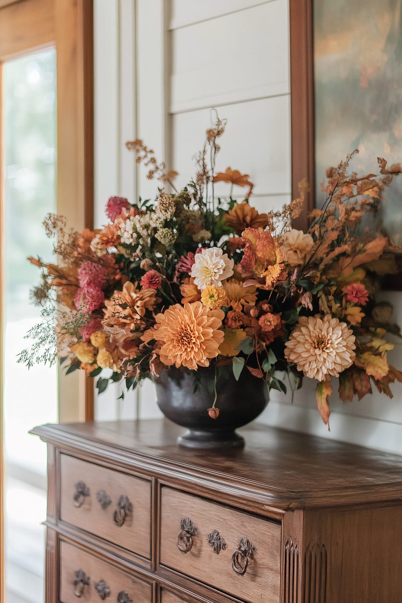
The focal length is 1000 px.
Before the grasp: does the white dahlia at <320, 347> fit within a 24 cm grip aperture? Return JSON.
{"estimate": true}

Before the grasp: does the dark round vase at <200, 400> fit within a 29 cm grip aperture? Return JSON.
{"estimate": true}

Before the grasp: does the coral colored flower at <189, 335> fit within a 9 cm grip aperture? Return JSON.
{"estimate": false}

